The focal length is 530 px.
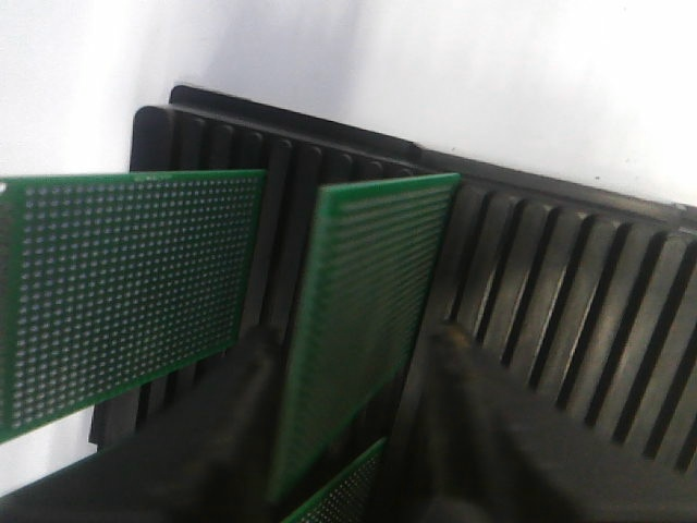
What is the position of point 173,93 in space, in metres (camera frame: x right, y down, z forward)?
(-0.066, -0.054, 0.200)

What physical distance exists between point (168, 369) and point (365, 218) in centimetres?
8.5

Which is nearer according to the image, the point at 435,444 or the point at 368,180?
the point at 435,444

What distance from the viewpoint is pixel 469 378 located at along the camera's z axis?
9.0cm

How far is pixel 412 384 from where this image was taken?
0.547 feet

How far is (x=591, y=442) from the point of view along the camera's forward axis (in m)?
0.07

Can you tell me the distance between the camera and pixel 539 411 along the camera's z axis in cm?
8.1

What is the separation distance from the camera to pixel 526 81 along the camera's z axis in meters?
0.18

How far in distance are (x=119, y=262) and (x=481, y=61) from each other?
0.13 m

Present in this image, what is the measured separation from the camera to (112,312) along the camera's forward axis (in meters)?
0.13

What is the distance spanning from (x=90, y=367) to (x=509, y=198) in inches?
4.64

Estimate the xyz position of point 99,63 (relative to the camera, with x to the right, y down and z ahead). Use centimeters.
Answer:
(-9.6, -6.6, 20.6)

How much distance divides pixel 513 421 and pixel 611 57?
143 mm

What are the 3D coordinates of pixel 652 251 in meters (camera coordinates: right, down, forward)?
(0.082, 0.004, 0.146)

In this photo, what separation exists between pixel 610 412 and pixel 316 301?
10.8cm

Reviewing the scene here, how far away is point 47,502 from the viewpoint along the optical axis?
60 mm

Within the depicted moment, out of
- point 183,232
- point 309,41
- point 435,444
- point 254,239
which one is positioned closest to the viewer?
point 435,444

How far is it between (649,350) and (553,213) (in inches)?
1.83

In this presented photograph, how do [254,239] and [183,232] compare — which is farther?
[254,239]

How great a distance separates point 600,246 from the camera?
0.15m

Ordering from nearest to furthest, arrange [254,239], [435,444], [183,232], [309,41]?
1. [435,444]
2. [183,232]
3. [254,239]
4. [309,41]

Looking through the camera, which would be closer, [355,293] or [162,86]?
[355,293]

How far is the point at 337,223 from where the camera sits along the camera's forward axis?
9.3 centimetres
